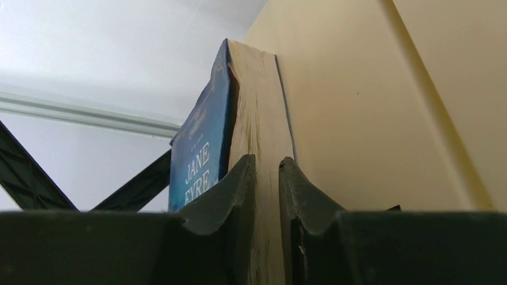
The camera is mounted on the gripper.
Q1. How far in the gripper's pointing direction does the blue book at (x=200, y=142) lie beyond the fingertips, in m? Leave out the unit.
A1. 0.03

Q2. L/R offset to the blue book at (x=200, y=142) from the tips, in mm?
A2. left by 39

